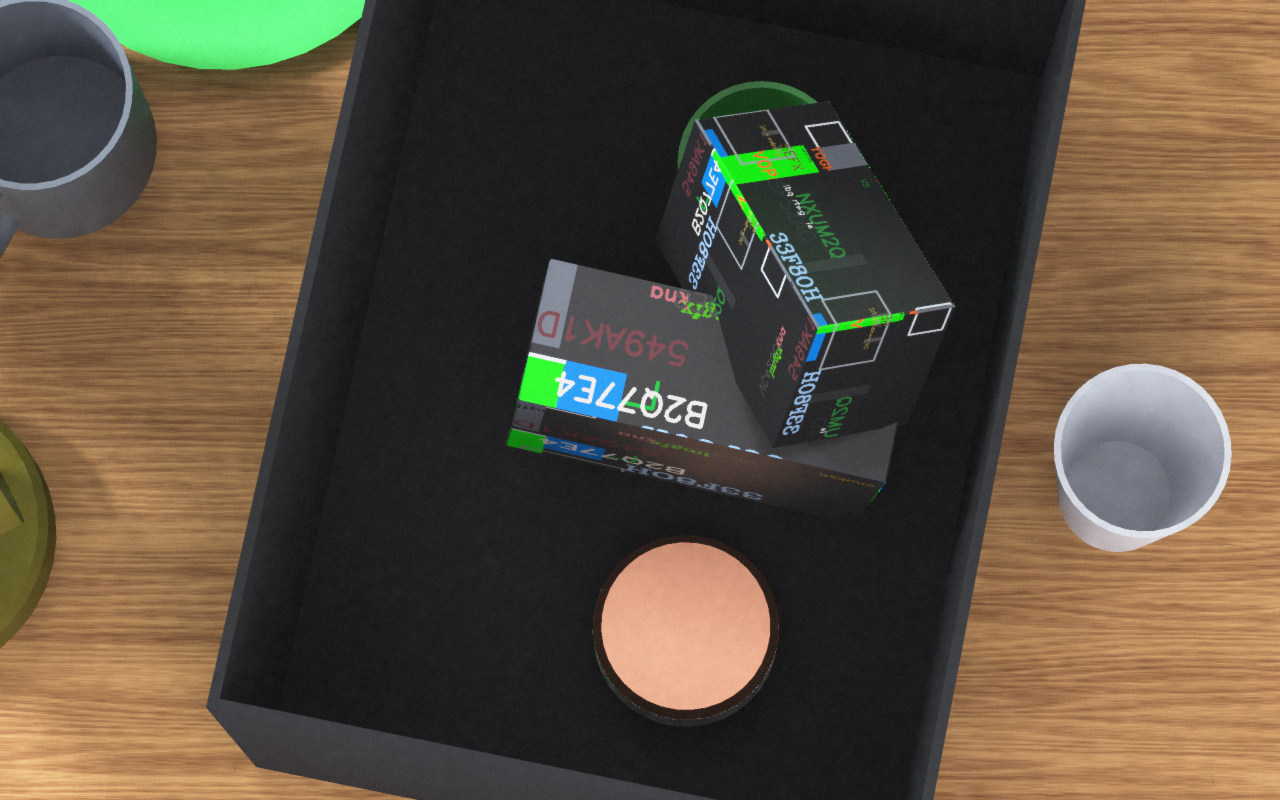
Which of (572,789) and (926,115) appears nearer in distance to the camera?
(572,789)

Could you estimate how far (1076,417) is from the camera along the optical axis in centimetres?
191.6

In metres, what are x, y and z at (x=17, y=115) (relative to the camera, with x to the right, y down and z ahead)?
(-0.296, -0.135, 2.028)

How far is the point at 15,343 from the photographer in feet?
6.60

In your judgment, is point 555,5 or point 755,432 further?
point 555,5

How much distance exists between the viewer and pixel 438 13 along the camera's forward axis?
6.686ft

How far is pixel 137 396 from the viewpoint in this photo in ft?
6.58

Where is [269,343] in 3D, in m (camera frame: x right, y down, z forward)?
(-0.174, -0.027, 2.010)

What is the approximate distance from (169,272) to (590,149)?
0.680ft

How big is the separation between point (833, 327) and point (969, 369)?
0.24 meters

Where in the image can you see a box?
[804,272]

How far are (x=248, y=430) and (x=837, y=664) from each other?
11.68 inches

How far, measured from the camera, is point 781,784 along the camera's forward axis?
196.5cm

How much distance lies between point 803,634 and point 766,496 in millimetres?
92

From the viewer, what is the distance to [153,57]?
2.02m

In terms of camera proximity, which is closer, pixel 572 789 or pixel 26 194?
pixel 572 789

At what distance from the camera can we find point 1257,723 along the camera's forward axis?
197.2 centimetres

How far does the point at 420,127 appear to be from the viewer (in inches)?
79.80

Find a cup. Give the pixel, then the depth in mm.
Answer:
[1139, 456], 1993 mm
